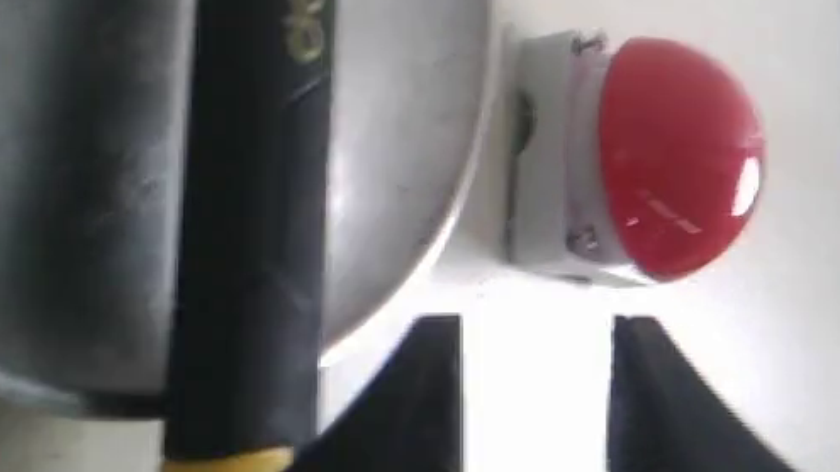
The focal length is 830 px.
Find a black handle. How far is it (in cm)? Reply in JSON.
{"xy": [258, 123], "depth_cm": 14.8}
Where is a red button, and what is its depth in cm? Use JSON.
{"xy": [674, 157], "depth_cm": 28.0}
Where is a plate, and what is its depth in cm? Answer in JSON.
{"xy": [403, 38], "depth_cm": 24.1}
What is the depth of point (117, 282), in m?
0.16
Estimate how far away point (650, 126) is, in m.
0.28
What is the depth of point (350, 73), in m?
0.23
